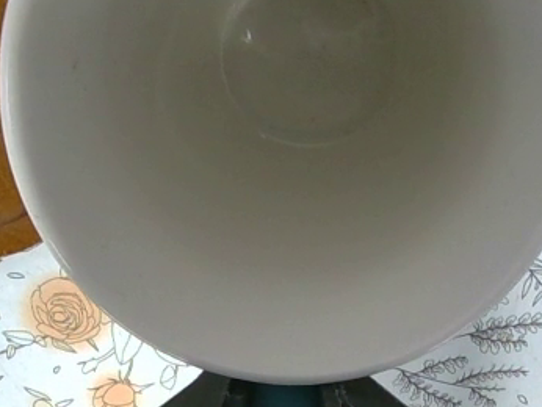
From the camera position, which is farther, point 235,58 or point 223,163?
point 235,58

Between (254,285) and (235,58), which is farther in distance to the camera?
(235,58)

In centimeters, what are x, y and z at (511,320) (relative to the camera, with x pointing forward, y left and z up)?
(20.8, -8.4, -4.1)

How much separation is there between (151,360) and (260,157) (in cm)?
11.7

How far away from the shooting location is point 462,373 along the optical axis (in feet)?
0.704

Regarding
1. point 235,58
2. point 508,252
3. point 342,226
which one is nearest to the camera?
point 508,252

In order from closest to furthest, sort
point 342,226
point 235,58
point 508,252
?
point 508,252
point 342,226
point 235,58

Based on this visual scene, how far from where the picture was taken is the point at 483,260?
93 millimetres

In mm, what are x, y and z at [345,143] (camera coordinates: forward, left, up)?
(149, -18, 14)

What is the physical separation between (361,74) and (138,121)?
65mm

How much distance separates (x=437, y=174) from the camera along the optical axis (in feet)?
0.353

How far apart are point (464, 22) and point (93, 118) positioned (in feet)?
0.201

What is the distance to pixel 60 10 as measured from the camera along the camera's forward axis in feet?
0.297

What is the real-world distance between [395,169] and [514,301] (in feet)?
0.368

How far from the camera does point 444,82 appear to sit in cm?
11.4

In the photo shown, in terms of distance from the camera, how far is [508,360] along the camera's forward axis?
0.212 meters

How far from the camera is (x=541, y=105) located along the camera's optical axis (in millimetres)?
87

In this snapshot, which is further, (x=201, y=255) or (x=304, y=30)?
(x=304, y=30)

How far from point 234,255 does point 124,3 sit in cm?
4.5

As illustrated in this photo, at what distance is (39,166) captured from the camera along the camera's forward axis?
0.092 meters

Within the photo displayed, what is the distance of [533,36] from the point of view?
86mm

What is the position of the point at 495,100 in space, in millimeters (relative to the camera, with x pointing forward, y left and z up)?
(95, -35, 16)

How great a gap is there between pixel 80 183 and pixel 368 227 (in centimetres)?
5.0
